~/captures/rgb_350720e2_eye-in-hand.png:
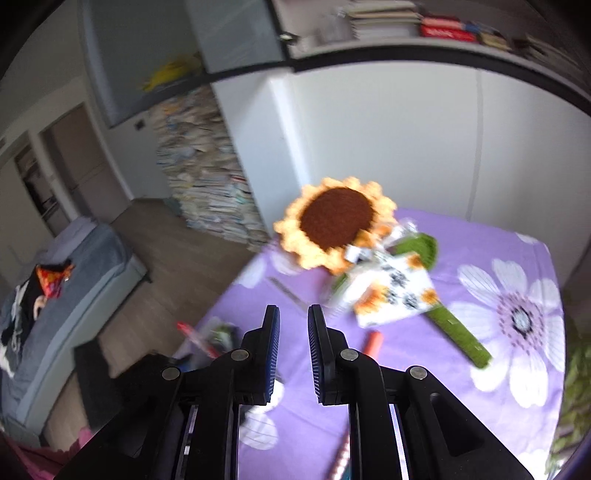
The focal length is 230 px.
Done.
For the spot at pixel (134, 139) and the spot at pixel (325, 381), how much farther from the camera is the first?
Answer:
My estimate is 176.8 cm.
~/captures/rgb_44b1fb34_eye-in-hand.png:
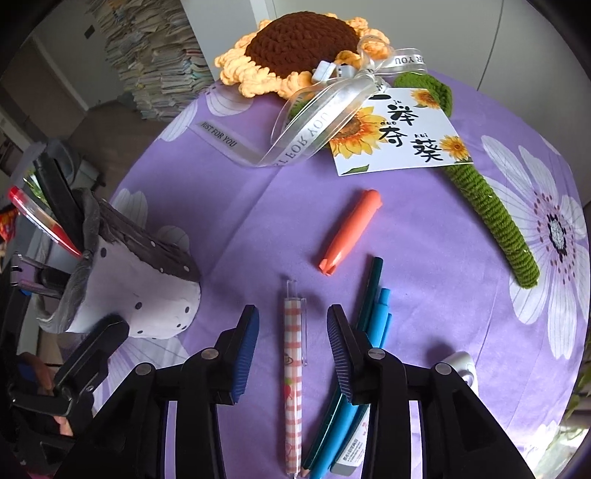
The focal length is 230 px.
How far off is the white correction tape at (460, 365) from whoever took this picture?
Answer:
9.2 cm, roughly.
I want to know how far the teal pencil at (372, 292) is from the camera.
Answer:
It's roughly 12.8 cm from the lens.
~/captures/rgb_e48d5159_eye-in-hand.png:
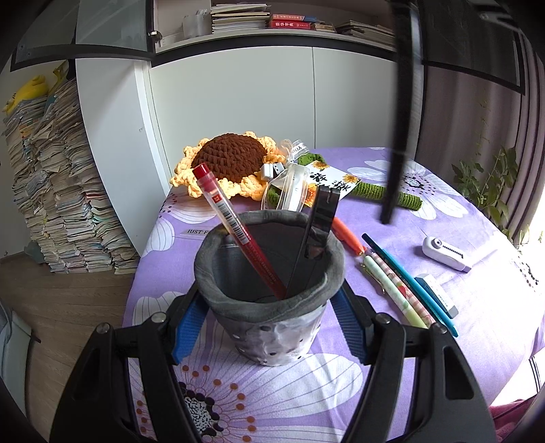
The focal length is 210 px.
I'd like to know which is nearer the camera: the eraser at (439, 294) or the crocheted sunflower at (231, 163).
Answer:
The eraser sits closer.
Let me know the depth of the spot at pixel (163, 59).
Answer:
About 42.9 cm.
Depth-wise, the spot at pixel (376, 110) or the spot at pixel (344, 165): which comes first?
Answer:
Closer: the spot at pixel (344, 165)
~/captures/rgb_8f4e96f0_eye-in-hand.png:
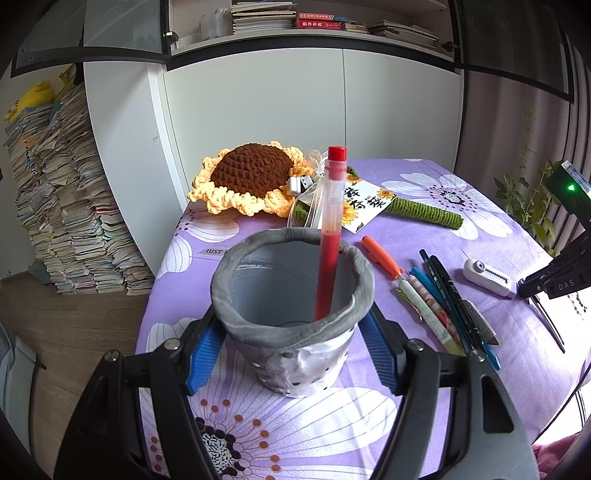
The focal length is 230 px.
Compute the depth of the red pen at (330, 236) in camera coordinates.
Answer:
About 10.3 cm from the camera.
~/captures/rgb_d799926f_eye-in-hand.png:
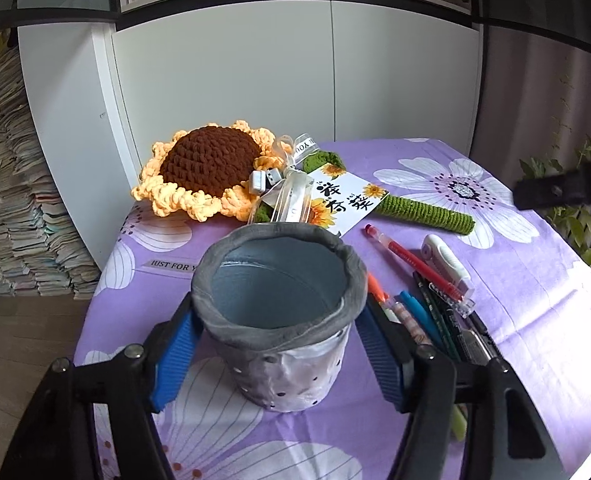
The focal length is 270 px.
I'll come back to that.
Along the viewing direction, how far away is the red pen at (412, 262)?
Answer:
Roughly 22.9 cm from the viewpoint.
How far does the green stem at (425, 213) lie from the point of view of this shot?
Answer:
It's 27.4 cm away.
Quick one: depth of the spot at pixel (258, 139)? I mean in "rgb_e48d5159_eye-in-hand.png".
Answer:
About 38.7 cm.
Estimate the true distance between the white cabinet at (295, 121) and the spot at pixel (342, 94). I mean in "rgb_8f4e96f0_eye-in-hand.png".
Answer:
Around 16.7 cm.
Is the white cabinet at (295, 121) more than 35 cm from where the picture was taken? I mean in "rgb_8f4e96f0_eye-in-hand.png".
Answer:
yes
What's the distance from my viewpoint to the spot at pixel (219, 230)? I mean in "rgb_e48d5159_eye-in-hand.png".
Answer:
Estimated at 11.1 cm.
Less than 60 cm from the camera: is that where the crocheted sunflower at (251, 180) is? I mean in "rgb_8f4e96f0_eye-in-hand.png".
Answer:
yes
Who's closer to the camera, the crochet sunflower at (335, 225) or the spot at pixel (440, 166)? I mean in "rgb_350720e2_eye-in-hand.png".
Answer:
Pretty sure it's the crochet sunflower at (335, 225).
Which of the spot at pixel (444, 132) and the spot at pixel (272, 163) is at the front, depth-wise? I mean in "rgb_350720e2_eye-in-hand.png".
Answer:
The spot at pixel (444, 132), it seems.
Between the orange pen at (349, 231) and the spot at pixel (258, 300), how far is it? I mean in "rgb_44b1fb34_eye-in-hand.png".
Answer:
They're about 7.1 cm apart.
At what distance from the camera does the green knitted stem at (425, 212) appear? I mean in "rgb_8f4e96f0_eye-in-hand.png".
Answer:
Roughly 27.6 cm.
